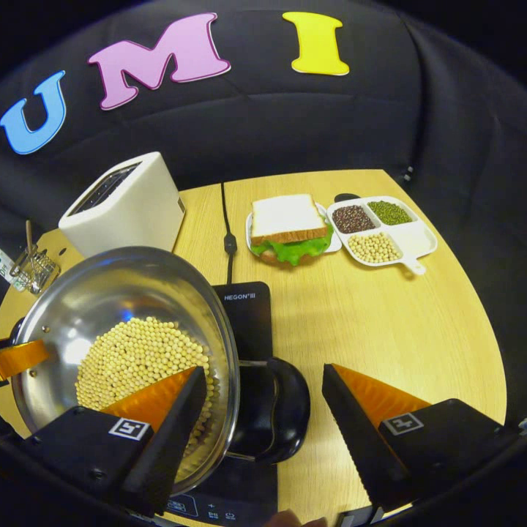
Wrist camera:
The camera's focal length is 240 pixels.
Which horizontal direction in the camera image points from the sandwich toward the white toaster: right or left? Left.
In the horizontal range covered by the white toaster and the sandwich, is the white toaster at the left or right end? Left.
